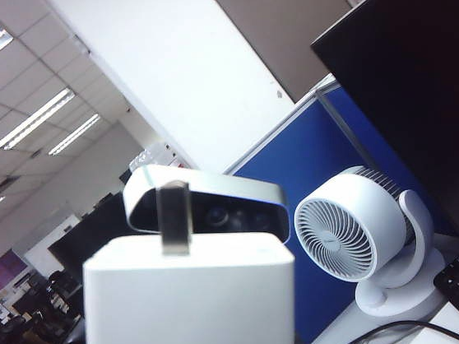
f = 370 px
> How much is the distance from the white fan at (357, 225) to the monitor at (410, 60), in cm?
33.0
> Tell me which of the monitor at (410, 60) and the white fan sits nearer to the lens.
monitor
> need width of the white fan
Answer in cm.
19.2
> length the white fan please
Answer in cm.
27.4
